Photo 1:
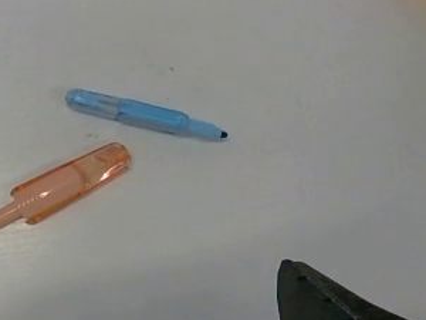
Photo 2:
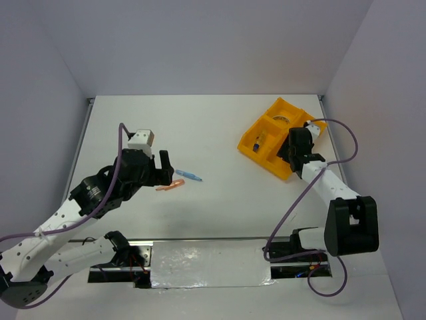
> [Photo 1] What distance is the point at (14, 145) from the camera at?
36.9 centimeters
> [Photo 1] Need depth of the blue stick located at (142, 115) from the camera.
38.2 centimeters
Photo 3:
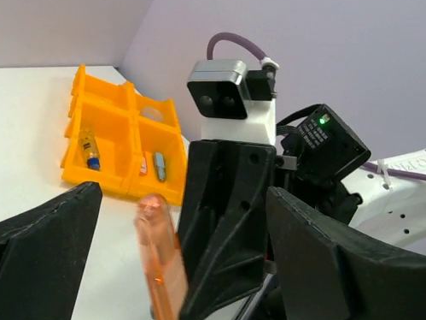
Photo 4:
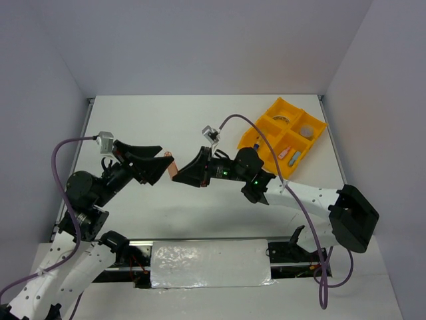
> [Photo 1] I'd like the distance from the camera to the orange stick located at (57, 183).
36.1 centimeters
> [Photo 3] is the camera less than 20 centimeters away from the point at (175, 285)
Yes
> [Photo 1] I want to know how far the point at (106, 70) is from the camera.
39.8 centimeters
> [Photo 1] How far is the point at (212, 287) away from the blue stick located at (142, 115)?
13.0 centimeters
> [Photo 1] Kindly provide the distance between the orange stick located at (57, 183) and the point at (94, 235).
4.4 centimeters
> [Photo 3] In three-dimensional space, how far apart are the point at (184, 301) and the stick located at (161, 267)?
3.9 centimeters
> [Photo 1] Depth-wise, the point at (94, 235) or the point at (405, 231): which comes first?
The point at (94, 235)
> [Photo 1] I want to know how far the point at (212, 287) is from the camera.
39.3 centimeters
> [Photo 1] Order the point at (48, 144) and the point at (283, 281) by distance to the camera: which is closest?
The point at (283, 281)
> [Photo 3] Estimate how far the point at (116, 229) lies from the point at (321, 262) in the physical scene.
53.2 centimeters
